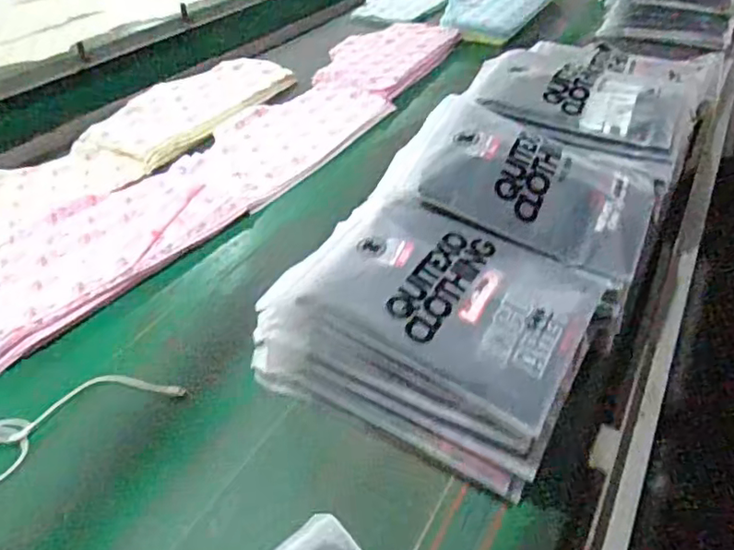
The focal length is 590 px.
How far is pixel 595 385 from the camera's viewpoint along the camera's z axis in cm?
73.2

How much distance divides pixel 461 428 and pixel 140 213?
70.6 cm

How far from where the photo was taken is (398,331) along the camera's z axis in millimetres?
630

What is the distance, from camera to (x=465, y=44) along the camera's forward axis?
1.781 metres

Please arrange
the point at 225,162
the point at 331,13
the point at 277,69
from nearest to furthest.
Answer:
the point at 225,162, the point at 277,69, the point at 331,13

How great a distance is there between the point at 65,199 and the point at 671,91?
42.73 inches

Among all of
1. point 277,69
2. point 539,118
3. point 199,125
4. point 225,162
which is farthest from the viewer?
point 277,69

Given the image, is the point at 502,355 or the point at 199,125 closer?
the point at 502,355

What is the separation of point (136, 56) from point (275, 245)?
1311 mm

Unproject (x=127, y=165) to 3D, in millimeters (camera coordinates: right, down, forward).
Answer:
(-499, -228, 1224)

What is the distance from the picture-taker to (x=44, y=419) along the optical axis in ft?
2.411

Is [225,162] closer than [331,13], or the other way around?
[225,162]

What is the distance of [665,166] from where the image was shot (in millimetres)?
837

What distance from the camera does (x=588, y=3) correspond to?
6.283 feet

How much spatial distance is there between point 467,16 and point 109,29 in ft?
4.821

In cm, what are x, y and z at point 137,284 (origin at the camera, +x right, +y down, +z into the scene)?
(-36.3, 1.5, 92.9)

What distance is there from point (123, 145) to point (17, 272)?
0.443 metres

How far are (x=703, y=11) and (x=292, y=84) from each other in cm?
118.8

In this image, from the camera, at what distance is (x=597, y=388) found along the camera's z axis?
0.730 m

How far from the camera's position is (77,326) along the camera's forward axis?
0.868m

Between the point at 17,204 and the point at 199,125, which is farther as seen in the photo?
the point at 199,125

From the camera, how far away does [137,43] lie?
2.091 metres

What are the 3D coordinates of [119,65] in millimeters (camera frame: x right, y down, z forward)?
(-815, -688, 1933)
